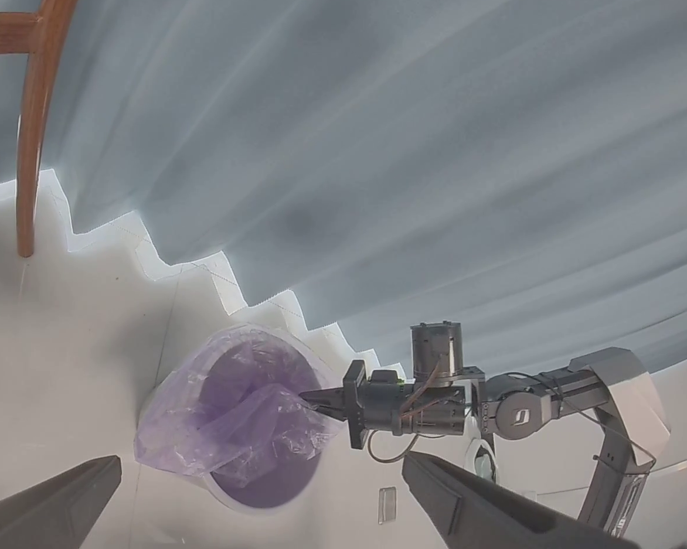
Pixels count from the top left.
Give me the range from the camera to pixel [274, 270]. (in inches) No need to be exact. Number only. 24
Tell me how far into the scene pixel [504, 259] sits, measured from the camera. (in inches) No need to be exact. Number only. 23
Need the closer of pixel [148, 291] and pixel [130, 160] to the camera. pixel [130, 160]
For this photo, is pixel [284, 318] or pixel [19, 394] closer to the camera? pixel [19, 394]
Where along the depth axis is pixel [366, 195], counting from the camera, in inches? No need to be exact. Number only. 20
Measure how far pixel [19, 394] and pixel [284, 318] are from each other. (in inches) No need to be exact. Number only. 25
